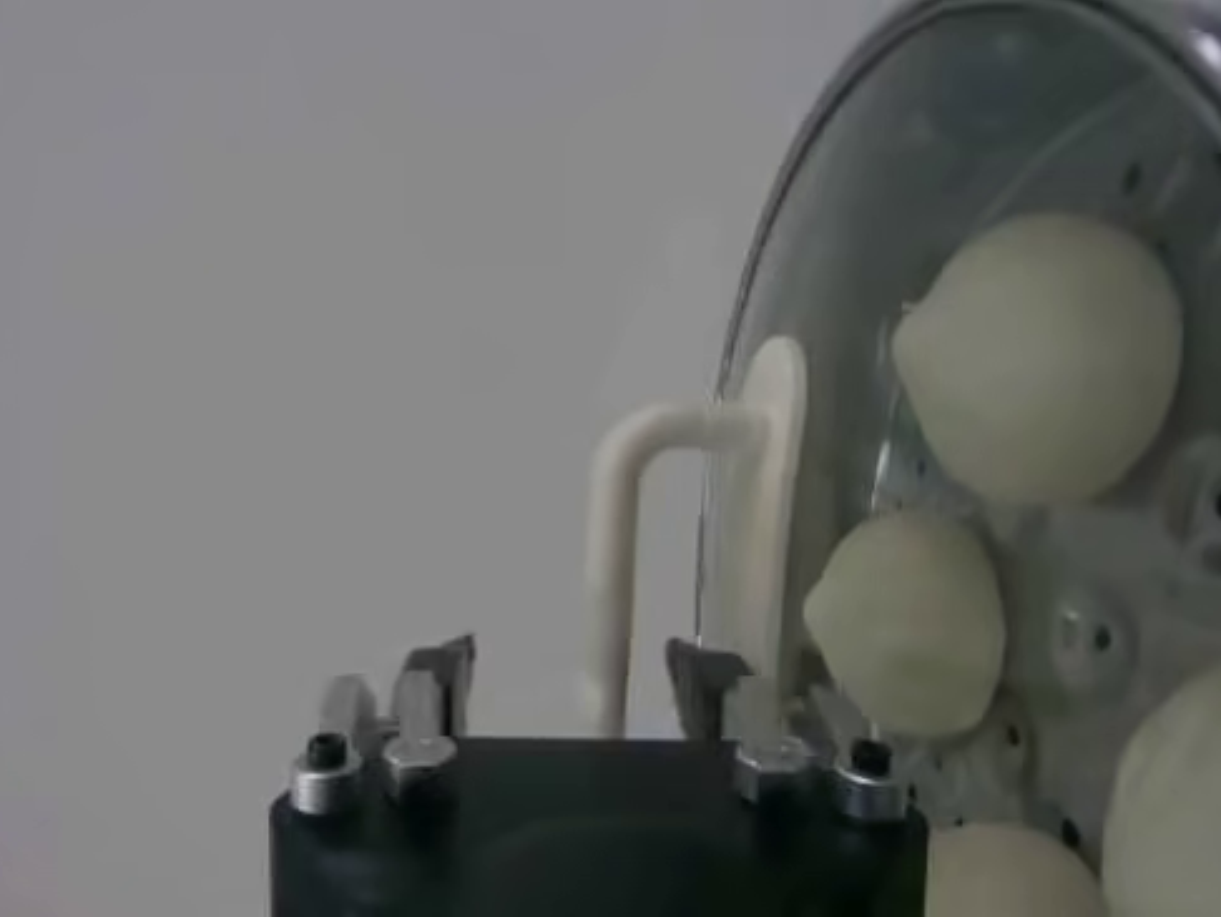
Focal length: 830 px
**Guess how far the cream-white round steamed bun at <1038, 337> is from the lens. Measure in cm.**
Its depth is about 20.7 cm.

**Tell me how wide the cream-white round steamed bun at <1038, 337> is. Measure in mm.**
68 mm

